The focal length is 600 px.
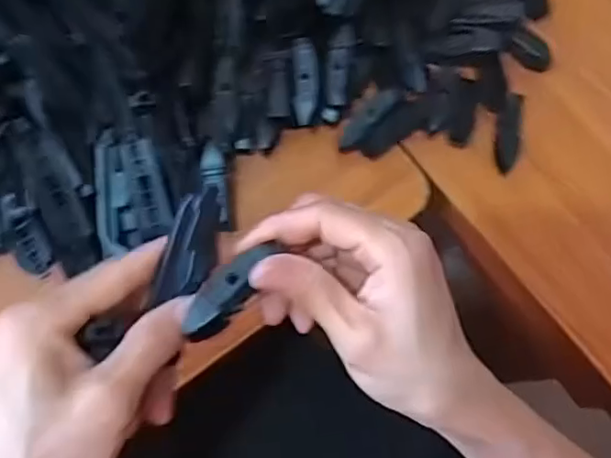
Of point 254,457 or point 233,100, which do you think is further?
point 254,457

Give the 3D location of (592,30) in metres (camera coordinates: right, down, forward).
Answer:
(0.198, -0.137, 0.416)

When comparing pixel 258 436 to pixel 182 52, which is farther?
pixel 258 436

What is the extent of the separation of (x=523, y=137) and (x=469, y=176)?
0.144 feet

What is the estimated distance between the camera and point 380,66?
1.271ft

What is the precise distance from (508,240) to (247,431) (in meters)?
0.22

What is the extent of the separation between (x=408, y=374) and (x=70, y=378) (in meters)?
0.13

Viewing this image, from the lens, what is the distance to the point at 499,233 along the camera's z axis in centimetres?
37.2

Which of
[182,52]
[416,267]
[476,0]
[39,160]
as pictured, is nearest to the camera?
[416,267]

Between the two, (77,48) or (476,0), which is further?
(476,0)

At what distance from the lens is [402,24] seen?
38.2 cm

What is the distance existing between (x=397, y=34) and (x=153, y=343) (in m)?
0.26

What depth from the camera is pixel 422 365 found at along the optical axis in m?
0.24

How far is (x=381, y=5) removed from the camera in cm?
37.7

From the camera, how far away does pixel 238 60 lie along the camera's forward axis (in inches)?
14.22

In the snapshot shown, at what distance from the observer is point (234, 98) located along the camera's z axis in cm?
35.8

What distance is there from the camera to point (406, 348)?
24.1cm

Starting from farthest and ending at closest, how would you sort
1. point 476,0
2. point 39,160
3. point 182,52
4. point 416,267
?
point 476,0, point 182,52, point 39,160, point 416,267

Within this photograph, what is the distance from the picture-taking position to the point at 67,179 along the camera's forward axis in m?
0.32

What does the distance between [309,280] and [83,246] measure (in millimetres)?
147

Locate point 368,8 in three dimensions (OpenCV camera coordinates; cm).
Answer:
(3.9, -13.8, 37.6)

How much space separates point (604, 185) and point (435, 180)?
10.9 centimetres

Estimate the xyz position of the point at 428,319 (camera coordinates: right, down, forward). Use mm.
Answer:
(49, 36, 240)
